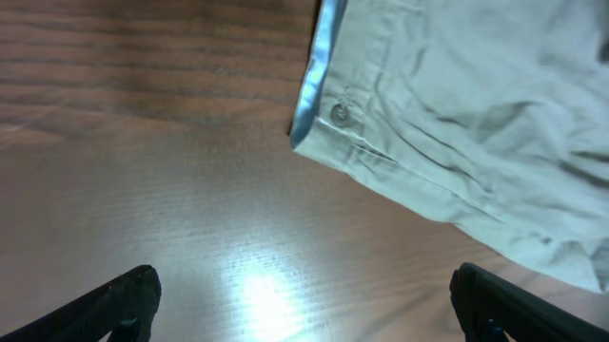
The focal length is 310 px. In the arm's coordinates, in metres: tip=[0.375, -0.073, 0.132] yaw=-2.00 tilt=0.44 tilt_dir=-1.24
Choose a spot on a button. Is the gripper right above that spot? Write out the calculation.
Button: pixel (339, 115)
Where the gripper would land: (243, 188)
Error right in the image ~ 0.075 m
Error up in the image ~ 0.054 m
Image right, in the arm's axes = (cos(yaw), sin(yaw)) = (cos(-2.00), sin(-2.00)) = (-0.416, -0.909)
Image up, in the arm's axes = (-sin(yaw), cos(yaw)) = (0.909, -0.416)
Move = error right * image right + error up * image up = 0.075 * (-0.416, -0.909) + 0.054 * (0.909, -0.416) = (0.018, -0.091) m
Goal = tip + move = (0.375, -0.073) + (0.018, -0.091) = (0.393, -0.164) m
Length of the move = sqrt(0.018**2 + (-0.091)**2) = 0.093 m
Lined up (within 0.02 m)? 0.093 >= 0.02, so no
